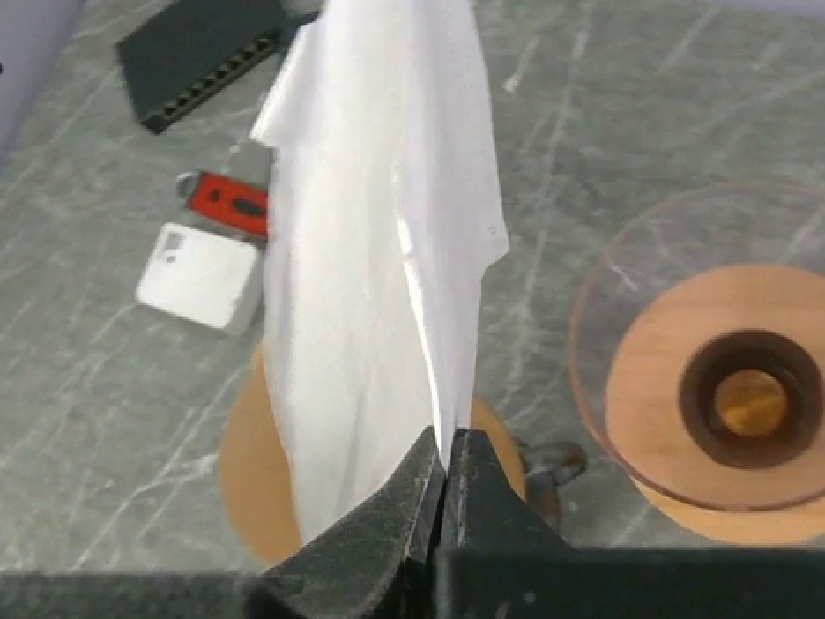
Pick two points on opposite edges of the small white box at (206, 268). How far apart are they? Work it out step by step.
Real span: about 7.1 cm
Edges: (190, 320), (218, 235)
Span in pixels = sqrt((218 - 190)^2 + (320 - 235)^2) = 89 px
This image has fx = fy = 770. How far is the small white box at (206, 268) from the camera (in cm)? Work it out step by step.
Depth = focal length * real span / span in pixels = 770 * 7.1 / 89 = 61.4 cm
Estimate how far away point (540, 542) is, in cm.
8.5
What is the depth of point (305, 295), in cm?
12.5
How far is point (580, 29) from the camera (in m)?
0.564
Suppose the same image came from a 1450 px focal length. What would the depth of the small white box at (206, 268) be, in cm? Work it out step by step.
Depth = focal length * real span / span in pixels = 1450 * 7.1 / 89 = 115.7 cm
